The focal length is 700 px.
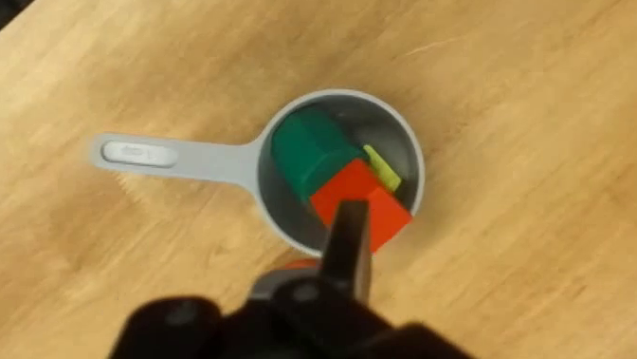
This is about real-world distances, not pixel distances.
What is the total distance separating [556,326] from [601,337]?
0.089ft

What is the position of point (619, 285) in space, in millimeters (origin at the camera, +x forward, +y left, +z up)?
(390, -176, -63)

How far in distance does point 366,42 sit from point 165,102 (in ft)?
0.403

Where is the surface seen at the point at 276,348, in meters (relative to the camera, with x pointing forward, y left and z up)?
(0.115, 0.006, -0.027)

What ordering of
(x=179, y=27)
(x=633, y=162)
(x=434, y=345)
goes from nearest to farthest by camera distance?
(x=434, y=345) → (x=633, y=162) → (x=179, y=27)

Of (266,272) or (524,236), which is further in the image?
(266,272)

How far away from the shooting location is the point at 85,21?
42.7 centimetres

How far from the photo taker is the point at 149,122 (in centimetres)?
42.7

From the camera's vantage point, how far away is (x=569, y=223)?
391 mm

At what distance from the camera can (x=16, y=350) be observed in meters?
0.453

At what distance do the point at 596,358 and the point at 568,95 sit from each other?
0.511 feet

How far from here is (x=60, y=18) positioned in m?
0.429

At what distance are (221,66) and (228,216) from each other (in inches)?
3.44

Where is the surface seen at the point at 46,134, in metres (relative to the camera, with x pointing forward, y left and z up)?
(0.437, 0.157, 0.027)

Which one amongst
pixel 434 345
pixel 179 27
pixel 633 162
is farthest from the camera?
pixel 179 27

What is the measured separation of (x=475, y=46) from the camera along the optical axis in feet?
1.283

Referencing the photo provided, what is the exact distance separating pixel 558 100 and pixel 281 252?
0.186 metres

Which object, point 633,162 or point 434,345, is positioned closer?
point 434,345

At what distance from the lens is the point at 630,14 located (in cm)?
37.4

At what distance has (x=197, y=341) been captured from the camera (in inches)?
4.18

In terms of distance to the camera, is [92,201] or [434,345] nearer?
[434,345]

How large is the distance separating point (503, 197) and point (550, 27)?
102 mm

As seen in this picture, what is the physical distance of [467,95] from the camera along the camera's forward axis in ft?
1.294
